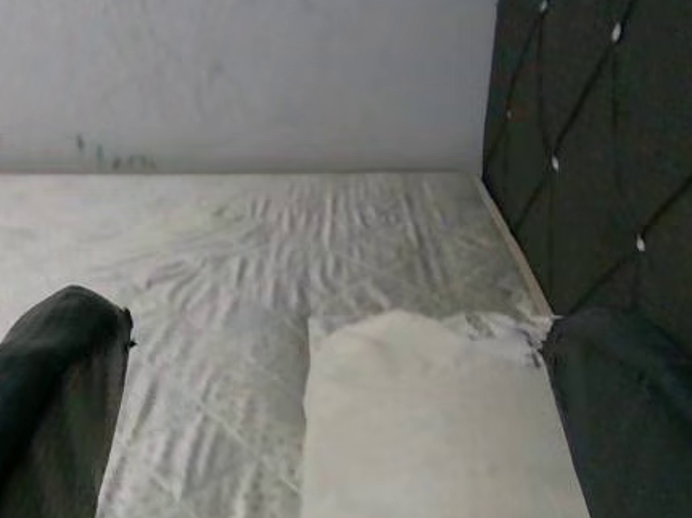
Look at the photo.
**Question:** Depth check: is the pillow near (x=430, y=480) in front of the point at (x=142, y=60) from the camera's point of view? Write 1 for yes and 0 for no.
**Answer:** 1

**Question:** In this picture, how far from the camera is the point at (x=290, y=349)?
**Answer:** about 76.9 centimetres

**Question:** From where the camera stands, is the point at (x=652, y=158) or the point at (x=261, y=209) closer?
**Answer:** the point at (x=652, y=158)

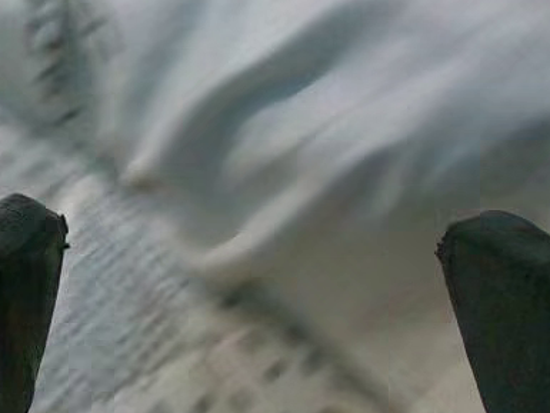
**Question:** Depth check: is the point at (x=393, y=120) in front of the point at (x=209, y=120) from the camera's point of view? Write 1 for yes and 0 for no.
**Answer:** 1

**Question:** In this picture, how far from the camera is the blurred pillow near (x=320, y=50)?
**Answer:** about 13.7 centimetres

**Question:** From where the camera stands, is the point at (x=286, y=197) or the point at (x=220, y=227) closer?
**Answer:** the point at (x=286, y=197)

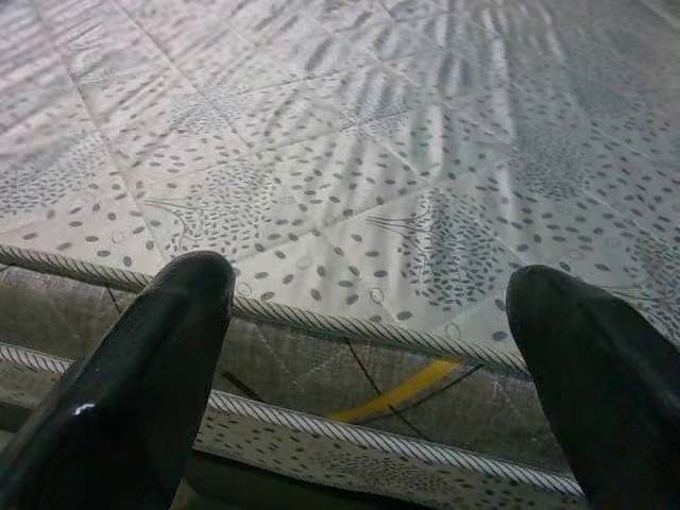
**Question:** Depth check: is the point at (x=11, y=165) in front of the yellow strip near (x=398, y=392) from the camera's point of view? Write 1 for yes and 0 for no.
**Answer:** 0

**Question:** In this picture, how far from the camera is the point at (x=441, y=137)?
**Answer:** about 36.0 centimetres

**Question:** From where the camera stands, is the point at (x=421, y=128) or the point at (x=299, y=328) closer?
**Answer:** the point at (x=299, y=328)

